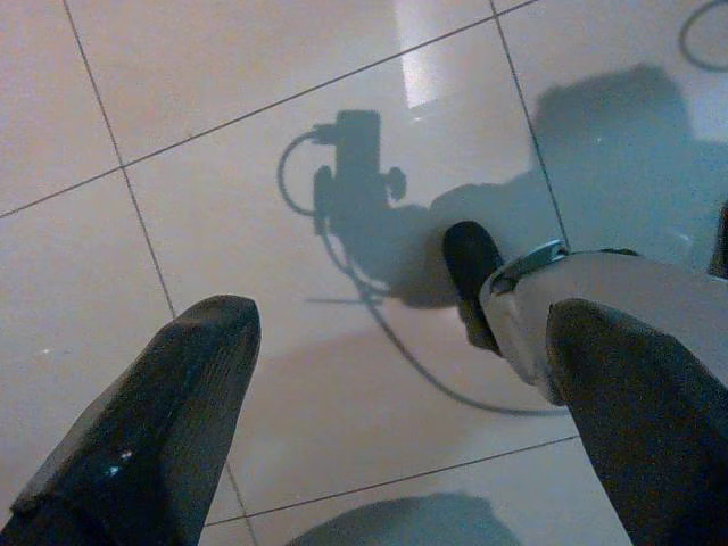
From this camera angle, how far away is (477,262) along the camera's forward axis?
1.937 feet

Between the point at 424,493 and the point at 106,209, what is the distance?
0.610 metres

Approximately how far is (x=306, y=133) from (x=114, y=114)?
27.3 cm

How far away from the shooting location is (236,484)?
0.702 meters

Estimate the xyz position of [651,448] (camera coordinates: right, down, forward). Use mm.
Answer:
(44, 27, 71)

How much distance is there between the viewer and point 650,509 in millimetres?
72

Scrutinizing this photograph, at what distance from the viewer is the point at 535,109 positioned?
1.888ft

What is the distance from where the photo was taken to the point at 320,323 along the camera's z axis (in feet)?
2.130

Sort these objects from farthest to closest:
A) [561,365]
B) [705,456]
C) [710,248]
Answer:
[710,248], [561,365], [705,456]

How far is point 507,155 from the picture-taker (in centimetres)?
58.6

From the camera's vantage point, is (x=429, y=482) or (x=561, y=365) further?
(x=429, y=482)

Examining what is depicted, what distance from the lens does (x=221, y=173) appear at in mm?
638

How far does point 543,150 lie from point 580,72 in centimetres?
10.2

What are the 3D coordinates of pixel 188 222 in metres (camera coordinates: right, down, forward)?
(-0.252, -0.074, 0.656)

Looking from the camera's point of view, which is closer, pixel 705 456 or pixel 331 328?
pixel 705 456

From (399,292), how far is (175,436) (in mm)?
570

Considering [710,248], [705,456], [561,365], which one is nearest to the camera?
[705,456]

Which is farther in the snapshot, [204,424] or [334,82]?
[334,82]

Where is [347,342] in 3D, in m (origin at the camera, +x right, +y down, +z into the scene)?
(-0.026, 0.095, 0.648)

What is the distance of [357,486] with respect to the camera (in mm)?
677

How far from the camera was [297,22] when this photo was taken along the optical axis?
0.595 metres

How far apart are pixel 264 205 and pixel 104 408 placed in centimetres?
59.3

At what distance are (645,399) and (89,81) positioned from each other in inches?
30.14
